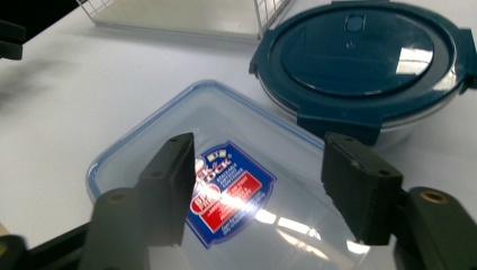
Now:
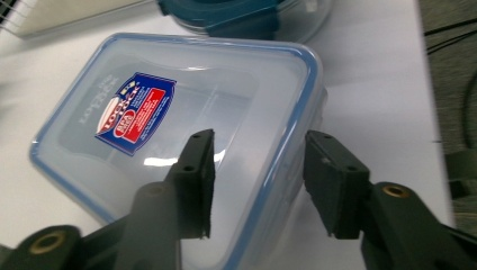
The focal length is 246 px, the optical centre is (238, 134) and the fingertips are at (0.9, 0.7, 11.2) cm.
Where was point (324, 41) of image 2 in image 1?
[400, 159]
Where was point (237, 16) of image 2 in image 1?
[338, 119]
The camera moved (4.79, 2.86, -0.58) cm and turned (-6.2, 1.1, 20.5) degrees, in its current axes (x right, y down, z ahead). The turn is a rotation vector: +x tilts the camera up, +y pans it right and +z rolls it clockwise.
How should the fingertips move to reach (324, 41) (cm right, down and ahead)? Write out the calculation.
In image 1: (400, 159)
Lens distortion: small
With the camera's turn undone = (400, 159) rotated by (6.2, -1.1, -20.5) degrees = (388, 76)
Shift in x = 388 - 324 = 64 px
Pixels from centre = 388 - 238 = 150 px
Depth = (focal length * move right - pixels from centre * move ahead) / shift = (246 * 4.79 - 150 * (-0.58)) / 64 = (1178.34 - (-87)) / 64 = 1265.34 / 64 = 19.8 cm
Right of the camera = (x - centre x) * depth / focal length = (324 - 238) * 19.8 / 246 = 6.9 cm
Down from the camera = (y - centre y) * depth / focal length = (41 - 134) * 19.8 / 246 = -7.5 cm
From the fingertips = (right, down, depth) - fingertips = (6.9, -7.5, 19.8) - (0.9, 0.7, 11.2) = (6.0, -8.2, 8.6) cm
If I closed now, would that point be between the fingertips? no
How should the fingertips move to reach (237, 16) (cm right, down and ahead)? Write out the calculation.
In image 1: (338, 119)
Lens distortion: small
With the camera's turn undone = (338, 119) rotated by (6.2, -1.1, -20.5) degrees = (318, 59)
Shift in x = 318 - 237 = 81 px
Pixels from centre = 318 - 238 = 80 px
Depth = (focal length * move right - pixels from centre * move ahead) / shift = (246 * 4.79 - 80 * (-0.58)) / 81 = (1178.34 - (-46.4)) / 81 = 1224.74 / 81 = 15.1 cm
Right of the camera = (x - centre x) * depth / focal length = (237 - 238) * 15.1 / 246 = -0.1 cm
Down from the camera = (y - centre y) * depth / focal length = (16 - 134) * 15.1 / 246 = -7.2 cm
From the fingertips = (right, down, depth) - fingertips = (-0.1, -7.2, 15.1) - (0.9, 0.7, 11.2) = (-1.0, -7.9, 3.9) cm
If I closed now, would that point be between the fingertips? no
